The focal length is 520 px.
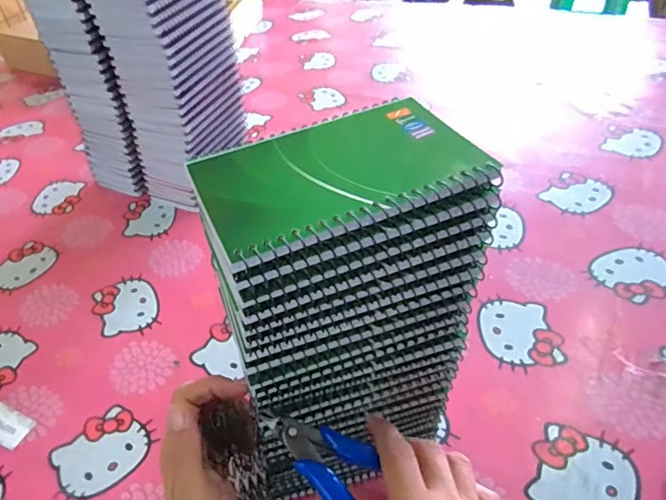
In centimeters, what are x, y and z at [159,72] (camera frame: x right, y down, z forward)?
(-19.6, -19.8, 56.9)

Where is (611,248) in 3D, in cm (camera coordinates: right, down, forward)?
(30.2, -0.1, 59.4)

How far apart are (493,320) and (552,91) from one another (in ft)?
1.73

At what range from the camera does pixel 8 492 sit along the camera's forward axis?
16.28 inches

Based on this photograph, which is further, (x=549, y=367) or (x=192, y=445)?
(x=549, y=367)

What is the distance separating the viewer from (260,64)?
1.02 m

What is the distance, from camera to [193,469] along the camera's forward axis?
0.28 meters

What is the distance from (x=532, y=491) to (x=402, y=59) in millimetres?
804

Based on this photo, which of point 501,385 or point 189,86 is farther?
point 189,86

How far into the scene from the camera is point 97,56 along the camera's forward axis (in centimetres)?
59.4

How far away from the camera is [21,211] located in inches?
27.75

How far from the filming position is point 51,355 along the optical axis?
1.692ft

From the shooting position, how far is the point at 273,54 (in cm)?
104.7

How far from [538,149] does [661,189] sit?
157 millimetres

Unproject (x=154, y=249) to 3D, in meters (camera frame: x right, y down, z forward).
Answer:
(-0.228, -0.001, 0.636)

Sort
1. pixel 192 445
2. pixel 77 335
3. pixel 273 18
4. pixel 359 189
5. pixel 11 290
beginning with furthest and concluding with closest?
pixel 273 18
pixel 11 290
pixel 77 335
pixel 192 445
pixel 359 189

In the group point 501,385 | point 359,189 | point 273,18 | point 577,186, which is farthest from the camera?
point 273,18

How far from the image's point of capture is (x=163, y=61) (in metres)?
0.56

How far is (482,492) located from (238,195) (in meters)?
0.22

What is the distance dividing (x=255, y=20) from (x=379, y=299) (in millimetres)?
1060

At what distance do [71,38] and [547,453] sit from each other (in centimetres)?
65.2

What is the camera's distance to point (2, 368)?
1.663ft

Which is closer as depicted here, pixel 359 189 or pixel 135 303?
pixel 359 189
